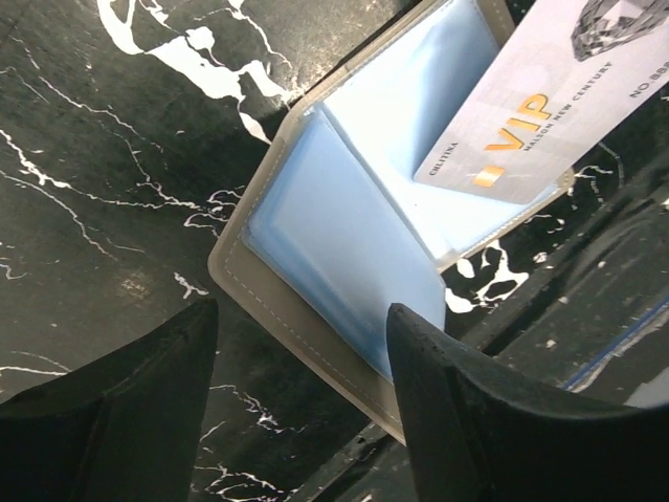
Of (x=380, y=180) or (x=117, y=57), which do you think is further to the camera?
(x=380, y=180)

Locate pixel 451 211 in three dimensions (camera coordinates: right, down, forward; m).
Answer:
(0.050, -0.017, 0.196)

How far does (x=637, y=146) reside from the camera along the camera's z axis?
21.9 cm

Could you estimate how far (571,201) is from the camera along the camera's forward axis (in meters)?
0.222

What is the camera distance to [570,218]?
226 mm

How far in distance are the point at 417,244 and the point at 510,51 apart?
78 millimetres

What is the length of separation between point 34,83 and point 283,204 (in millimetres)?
89

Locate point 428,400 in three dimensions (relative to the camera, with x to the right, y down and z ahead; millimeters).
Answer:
(20, 32, 96)

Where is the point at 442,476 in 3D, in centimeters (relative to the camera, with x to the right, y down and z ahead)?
(2.1, 4.3, 8.7)

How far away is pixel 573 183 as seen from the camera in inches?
8.55

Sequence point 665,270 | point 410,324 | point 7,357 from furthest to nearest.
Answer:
point 665,270 → point 7,357 → point 410,324

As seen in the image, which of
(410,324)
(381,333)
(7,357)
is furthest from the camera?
(7,357)

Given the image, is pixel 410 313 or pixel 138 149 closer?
pixel 410 313

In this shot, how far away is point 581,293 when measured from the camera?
0.259 metres

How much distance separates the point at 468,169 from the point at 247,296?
0.107m

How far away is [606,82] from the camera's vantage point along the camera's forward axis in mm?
145

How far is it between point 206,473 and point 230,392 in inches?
2.18

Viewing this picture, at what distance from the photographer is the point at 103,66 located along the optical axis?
138mm

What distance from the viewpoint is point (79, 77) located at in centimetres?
13.7

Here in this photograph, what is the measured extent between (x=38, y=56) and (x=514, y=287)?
224mm

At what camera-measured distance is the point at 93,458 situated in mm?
60

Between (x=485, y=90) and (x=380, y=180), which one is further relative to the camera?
(x=380, y=180)

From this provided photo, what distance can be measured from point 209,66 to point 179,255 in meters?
0.070
